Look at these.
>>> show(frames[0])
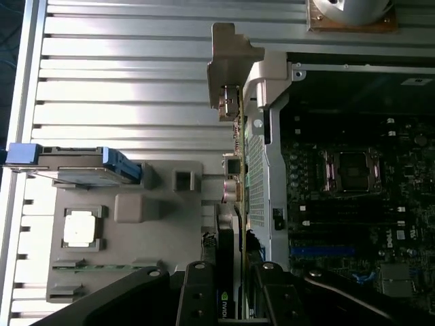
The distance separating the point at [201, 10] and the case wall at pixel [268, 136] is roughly 32 centimeters.
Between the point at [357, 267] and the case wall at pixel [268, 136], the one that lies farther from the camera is the point at [357, 267].
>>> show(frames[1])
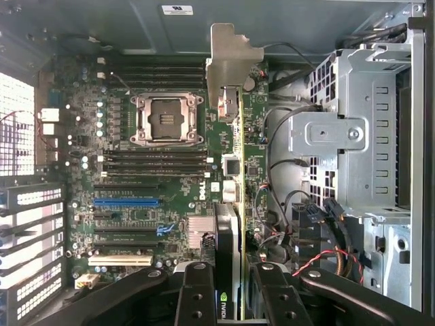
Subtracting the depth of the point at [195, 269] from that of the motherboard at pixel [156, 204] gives 27 centimeters.
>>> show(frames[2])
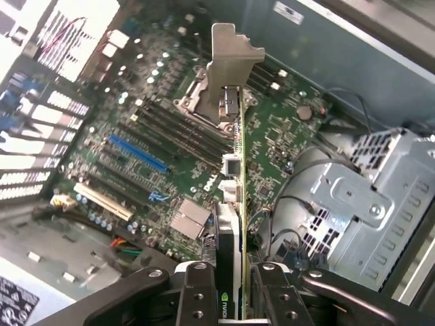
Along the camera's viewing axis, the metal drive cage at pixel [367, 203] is 30 centimeters out.
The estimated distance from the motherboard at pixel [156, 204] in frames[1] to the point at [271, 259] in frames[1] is 18 centimeters.
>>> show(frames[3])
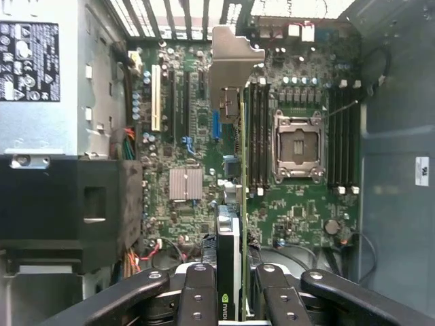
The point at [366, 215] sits 37 centimeters from the camera.
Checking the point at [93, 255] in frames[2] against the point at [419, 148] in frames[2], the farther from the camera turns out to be the point at [93, 255] in frames[2].
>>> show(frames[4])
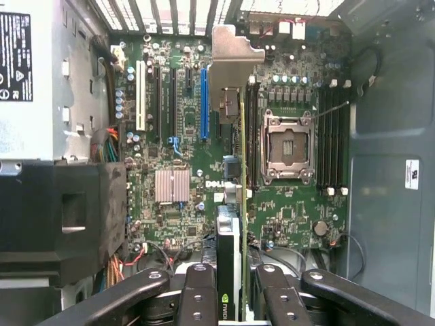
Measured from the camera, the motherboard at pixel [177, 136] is 35 centimeters away.
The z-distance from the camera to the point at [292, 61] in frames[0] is 27 centimeters.
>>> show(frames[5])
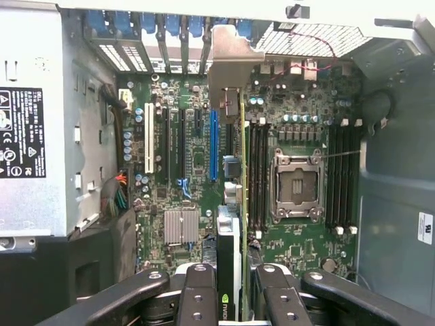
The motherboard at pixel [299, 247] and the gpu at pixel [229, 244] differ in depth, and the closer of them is the gpu.
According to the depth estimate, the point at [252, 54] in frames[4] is 12 centimeters from the camera.
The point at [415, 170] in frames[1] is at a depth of 23 centimeters.
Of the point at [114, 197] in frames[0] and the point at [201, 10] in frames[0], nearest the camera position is the point at [114, 197] in frames[0].
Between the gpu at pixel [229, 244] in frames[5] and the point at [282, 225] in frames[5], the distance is 27 centimeters.
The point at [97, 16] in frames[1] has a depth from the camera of 28 centimeters.
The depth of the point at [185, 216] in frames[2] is 36 centimeters.
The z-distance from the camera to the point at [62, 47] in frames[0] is 45 centimeters.
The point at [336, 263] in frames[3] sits 40 centimeters from the camera.
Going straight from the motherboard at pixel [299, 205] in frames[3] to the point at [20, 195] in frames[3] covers 32 centimeters.
